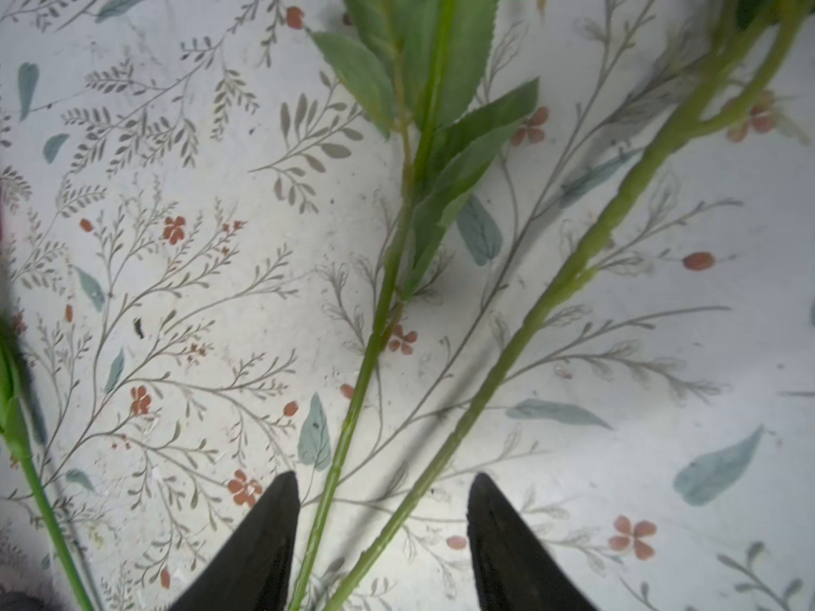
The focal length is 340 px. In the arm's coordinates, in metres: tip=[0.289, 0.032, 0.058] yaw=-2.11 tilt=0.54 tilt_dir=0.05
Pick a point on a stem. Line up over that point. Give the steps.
Stem: pixel (26, 461)
Where the gripper would land: (417, 425)
Gap right in the picture ≈ -0.234 m
Gap up in the picture ≈ -0.043 m
Picture right, in the arm's axes = (cos(yaw), sin(yaw)) = (cos(-2.11), sin(-2.11)) = (-0.513, -0.858)
Picture up, in the arm's axes = (-sin(yaw), cos(yaw)) = (0.858, -0.513)
Move = gap right × picture right + gap up × picture up = -0.234 × (-0.513, -0.858) + (-0.043) × (0.858, -0.513) = (0.083, 0.223) m
Goal = tip + move = (0.289, 0.032) + (0.083, 0.223) = (0.372, 0.255) m
Length of the move = √(0.083² + 0.223²) = 0.238 m
Lined up already (within 0.02 m)? 0.238 ≥ 0.02, so no
